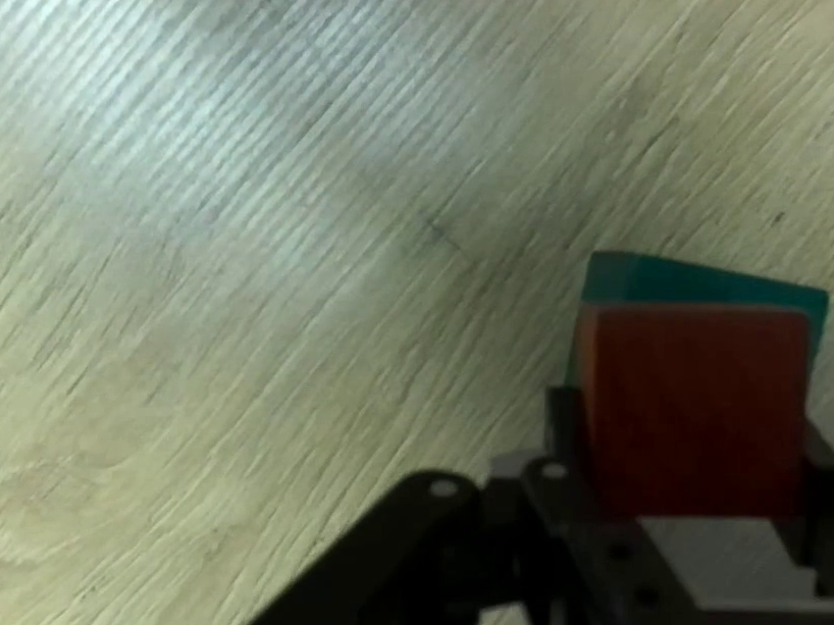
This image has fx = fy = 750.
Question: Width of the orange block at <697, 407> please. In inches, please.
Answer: 1.6 inches

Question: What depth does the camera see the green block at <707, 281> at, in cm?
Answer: 19.4 centimetres

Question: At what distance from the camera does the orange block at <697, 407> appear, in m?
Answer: 0.142 metres

